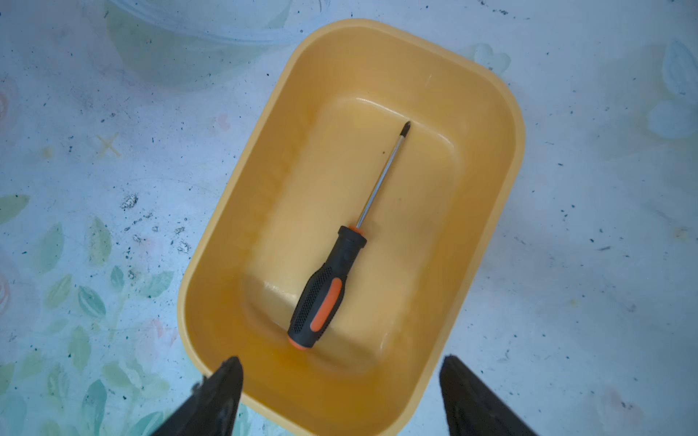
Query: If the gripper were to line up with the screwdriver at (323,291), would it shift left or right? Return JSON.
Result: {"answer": "left"}
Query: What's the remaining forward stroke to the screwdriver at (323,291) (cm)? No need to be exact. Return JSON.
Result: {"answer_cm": 8}
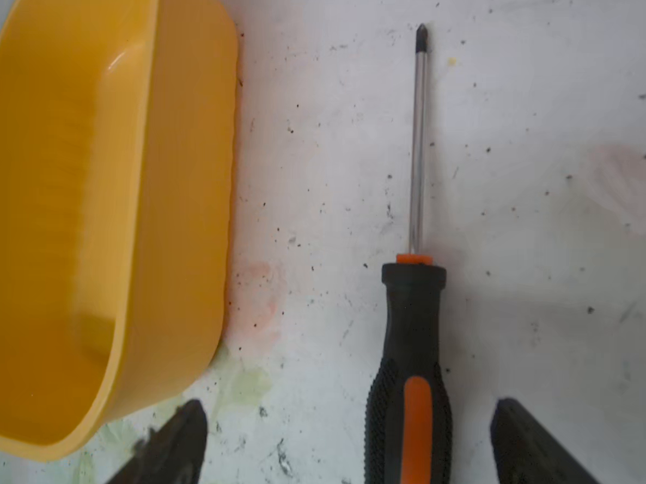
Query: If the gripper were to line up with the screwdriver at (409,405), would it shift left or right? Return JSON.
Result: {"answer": "right"}
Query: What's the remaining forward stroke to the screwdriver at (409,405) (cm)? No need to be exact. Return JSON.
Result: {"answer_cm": 2}
